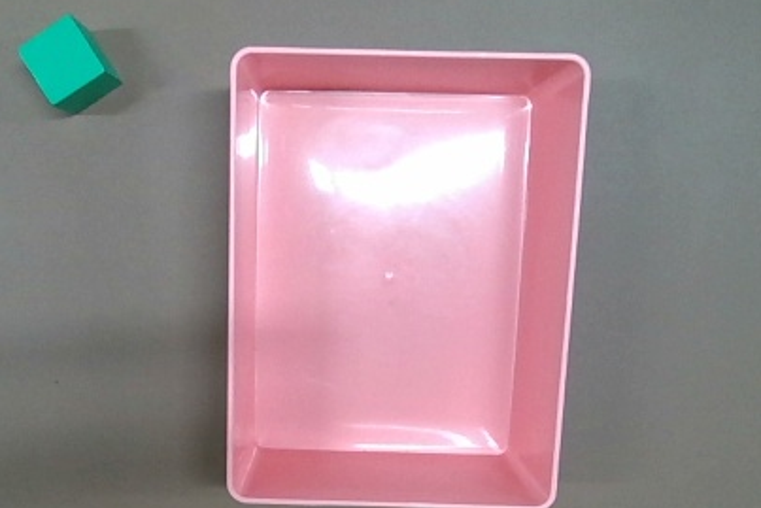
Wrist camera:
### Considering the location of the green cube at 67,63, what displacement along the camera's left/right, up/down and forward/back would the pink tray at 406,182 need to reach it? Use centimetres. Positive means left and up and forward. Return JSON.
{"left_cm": 26.0, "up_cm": 7.8, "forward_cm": -5.3}

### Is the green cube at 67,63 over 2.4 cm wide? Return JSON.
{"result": true}

